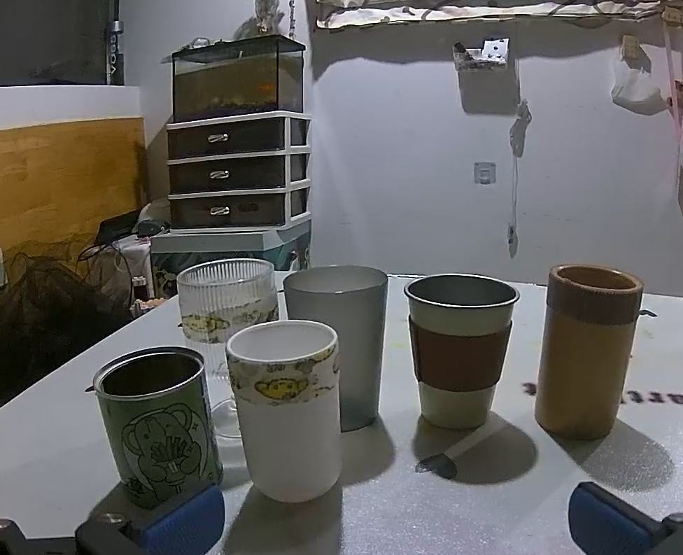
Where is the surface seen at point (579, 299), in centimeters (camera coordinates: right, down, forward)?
(16.2, 1.2, 33.1)

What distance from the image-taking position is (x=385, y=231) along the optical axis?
4.696 feet

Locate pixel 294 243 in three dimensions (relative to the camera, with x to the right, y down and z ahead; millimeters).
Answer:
(-122, -89, 1366)

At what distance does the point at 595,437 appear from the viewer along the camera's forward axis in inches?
13.85

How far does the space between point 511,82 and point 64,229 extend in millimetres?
1209

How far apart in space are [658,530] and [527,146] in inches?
51.61

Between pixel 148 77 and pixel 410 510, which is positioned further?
pixel 148 77

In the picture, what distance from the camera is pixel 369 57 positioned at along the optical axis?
4.310ft

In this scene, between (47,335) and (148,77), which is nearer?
(47,335)

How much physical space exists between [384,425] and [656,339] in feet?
1.216

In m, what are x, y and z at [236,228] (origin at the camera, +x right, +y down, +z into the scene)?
(-0.263, -0.126, 1.286)

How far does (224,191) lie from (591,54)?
3.259 feet

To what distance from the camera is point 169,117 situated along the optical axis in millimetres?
1528

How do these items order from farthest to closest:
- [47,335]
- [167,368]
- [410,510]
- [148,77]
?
[148,77] → [47,335] → [167,368] → [410,510]

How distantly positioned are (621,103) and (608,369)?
109.8 cm

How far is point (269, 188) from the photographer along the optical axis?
125.3 centimetres

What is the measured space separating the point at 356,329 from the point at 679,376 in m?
0.343

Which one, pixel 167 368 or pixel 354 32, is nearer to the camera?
pixel 167 368

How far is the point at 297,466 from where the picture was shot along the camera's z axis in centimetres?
29.0

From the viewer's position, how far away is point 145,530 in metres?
0.095

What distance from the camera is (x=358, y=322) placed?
14.45 inches

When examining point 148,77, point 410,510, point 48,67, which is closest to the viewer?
point 410,510

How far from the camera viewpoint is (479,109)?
127.4 cm
